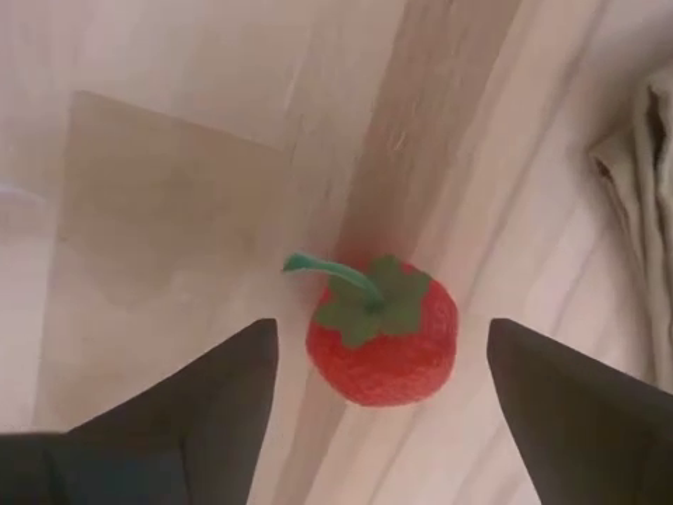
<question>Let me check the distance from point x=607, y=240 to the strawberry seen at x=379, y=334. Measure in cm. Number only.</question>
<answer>9</answer>
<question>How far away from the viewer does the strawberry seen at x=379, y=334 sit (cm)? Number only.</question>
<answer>11</answer>
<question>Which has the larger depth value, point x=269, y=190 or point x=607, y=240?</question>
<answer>point x=607, y=240</answer>
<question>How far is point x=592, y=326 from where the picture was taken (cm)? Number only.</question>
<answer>17</answer>
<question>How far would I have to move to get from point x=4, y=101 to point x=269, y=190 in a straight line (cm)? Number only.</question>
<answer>6</answer>
